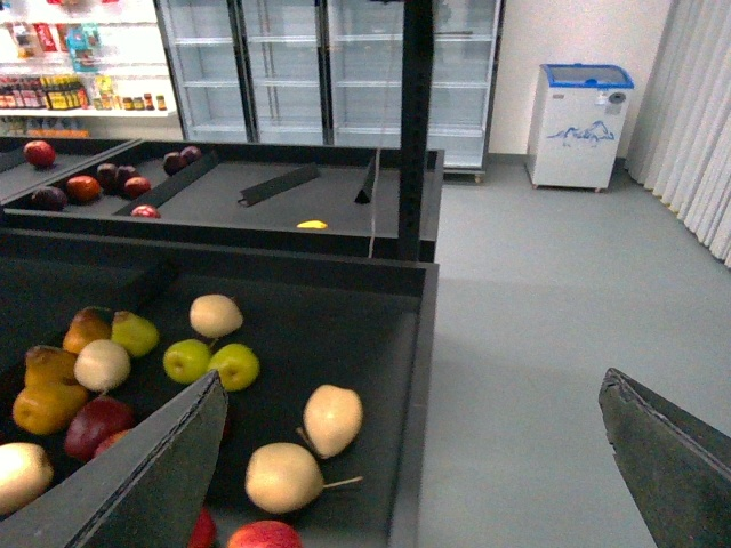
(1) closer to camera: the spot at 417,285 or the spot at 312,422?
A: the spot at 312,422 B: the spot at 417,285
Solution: A
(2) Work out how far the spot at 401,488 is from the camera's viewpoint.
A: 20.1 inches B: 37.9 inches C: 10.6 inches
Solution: A
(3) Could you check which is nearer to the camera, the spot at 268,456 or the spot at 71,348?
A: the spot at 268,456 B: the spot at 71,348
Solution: A
